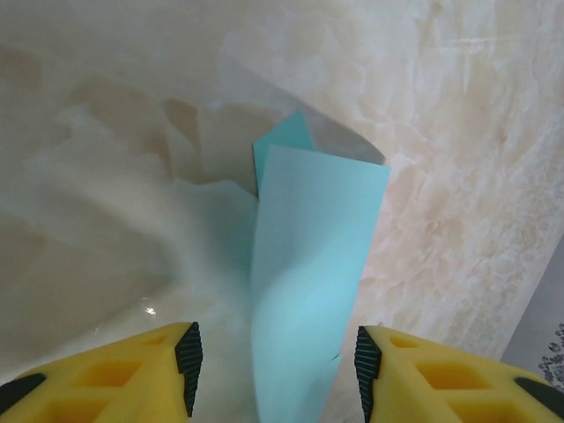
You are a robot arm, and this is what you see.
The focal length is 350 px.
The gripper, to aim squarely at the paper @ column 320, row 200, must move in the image up.
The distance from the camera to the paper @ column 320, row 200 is 133 mm.
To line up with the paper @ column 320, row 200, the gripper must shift right.
